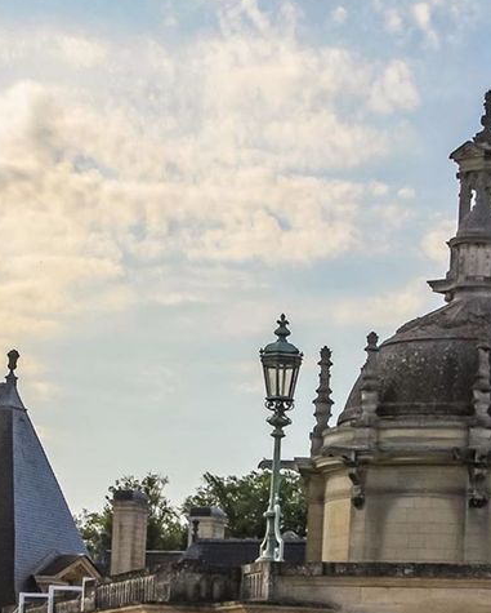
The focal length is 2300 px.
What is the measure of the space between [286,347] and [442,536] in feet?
45.6

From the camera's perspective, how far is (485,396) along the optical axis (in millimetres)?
36229

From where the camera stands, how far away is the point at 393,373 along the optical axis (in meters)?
37.8

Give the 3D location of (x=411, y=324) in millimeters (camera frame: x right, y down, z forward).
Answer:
(2840, 308, 39286)

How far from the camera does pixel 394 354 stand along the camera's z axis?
38.2 m

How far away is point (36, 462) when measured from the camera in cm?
4896

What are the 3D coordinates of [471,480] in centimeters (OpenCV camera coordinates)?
(356, 275, 3625)

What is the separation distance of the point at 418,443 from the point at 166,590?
14.1 meters

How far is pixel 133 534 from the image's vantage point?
53.3m

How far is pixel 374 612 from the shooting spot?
2214 cm

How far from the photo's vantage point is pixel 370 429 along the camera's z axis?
121ft

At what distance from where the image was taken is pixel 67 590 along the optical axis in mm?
30738

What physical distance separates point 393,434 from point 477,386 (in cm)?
171

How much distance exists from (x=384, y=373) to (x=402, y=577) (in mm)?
15832

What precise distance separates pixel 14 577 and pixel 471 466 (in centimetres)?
1325

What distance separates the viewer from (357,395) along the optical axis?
124 feet

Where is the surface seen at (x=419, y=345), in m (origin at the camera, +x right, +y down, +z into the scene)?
(2.88, 0.64, 38.12)

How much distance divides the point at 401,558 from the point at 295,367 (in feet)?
45.7
